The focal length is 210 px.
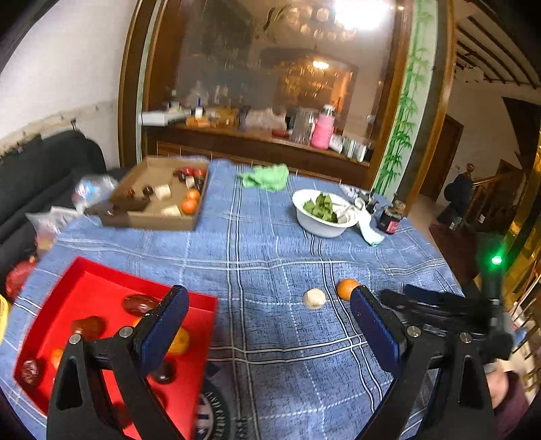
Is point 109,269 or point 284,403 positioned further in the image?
point 109,269

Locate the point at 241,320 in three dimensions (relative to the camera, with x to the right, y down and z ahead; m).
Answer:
(-0.036, 0.116, 0.244)

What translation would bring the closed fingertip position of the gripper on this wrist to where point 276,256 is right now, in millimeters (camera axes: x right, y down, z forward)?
(11, 14, 227)

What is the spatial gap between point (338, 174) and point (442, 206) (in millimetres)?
4798

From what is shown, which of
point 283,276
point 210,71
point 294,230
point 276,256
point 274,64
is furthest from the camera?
point 210,71

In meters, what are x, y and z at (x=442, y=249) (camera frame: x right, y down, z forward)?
(2.347, 0.295, 2.112)

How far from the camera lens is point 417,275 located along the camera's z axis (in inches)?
14.48

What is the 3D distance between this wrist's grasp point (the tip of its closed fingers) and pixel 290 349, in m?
0.149

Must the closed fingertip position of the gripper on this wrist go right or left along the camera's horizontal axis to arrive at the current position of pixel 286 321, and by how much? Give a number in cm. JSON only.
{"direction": "right", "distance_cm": 2.3}

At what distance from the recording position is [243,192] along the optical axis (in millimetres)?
540

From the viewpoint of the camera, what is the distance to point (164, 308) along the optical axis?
0.267 ft

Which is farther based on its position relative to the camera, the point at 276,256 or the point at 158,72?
the point at 158,72

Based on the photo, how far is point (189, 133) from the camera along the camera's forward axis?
34.11 inches

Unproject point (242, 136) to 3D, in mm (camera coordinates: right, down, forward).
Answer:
(-117, -391, 822)

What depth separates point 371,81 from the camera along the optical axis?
0.726 metres

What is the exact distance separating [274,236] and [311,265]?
0.307ft

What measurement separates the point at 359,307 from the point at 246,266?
0.249 meters

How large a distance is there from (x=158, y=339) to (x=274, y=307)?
0.717ft

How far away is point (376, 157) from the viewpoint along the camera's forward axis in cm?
78.8

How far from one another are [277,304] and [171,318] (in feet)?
0.685

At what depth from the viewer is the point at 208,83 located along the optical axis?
0.911 m

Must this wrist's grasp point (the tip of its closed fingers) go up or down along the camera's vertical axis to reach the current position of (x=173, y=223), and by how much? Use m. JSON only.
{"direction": "up", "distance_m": 0.043}

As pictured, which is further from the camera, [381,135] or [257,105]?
[257,105]

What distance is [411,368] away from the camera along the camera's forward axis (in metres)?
0.045

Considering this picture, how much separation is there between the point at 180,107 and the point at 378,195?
1.118 m

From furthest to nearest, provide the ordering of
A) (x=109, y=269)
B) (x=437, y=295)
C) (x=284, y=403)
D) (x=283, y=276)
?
(x=283, y=276)
(x=109, y=269)
(x=437, y=295)
(x=284, y=403)

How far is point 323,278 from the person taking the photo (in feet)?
1.085
